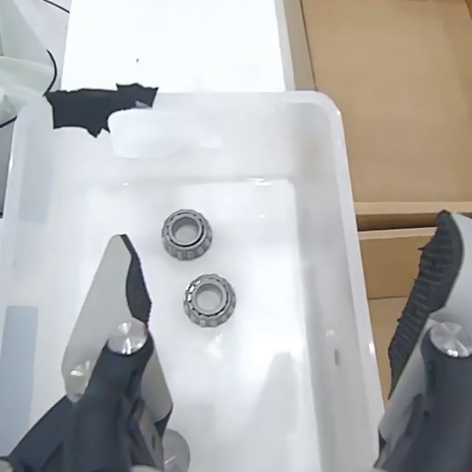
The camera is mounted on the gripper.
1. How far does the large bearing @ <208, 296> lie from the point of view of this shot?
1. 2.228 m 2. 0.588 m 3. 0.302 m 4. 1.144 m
3
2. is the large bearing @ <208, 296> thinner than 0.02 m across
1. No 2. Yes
1
